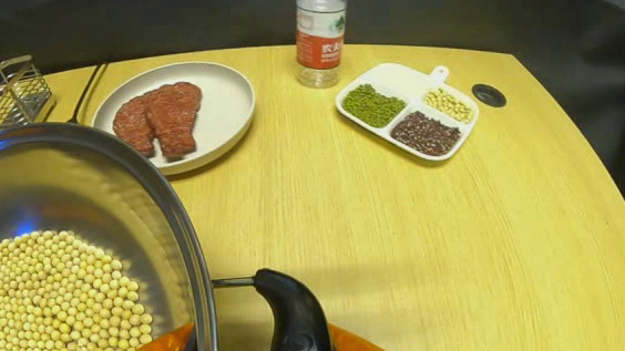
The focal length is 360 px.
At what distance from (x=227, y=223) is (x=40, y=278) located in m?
0.19

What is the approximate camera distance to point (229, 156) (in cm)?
39.0

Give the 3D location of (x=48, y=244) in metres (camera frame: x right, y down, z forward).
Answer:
(-0.173, 0.052, 0.185)

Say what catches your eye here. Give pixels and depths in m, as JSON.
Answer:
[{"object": "wooden table", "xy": [449, 243], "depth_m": 0.315}]

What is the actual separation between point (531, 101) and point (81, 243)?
60.3 centimetres

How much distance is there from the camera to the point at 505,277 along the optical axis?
0.29m

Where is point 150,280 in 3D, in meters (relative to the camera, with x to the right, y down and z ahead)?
(-0.086, 0.065, 0.170)

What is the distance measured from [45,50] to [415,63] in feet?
2.07

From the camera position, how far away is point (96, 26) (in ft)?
1.52

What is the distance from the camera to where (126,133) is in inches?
15.06

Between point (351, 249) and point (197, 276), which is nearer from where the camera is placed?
point (197, 276)

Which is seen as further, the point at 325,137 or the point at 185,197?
the point at 325,137

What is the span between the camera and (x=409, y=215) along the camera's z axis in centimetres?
33.9

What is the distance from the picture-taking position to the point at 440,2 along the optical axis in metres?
0.50

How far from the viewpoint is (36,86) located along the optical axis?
425 millimetres

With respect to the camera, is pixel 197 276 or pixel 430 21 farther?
pixel 430 21

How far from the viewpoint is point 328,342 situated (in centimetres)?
11.3

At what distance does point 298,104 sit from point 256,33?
0.639 feet
